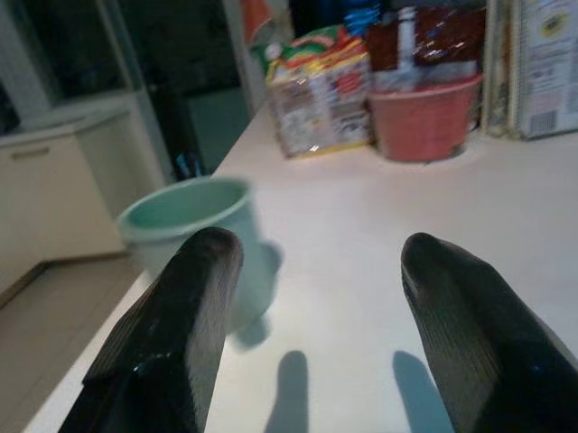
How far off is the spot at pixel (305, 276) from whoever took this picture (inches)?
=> 10.3 in.
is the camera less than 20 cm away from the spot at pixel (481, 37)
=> No.
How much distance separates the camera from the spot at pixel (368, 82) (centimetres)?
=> 47.9 cm.
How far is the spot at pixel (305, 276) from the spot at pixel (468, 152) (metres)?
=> 0.274 m.
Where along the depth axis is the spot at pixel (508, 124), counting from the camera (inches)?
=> 16.6 in.
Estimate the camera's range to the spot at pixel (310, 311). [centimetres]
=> 22.7 cm.
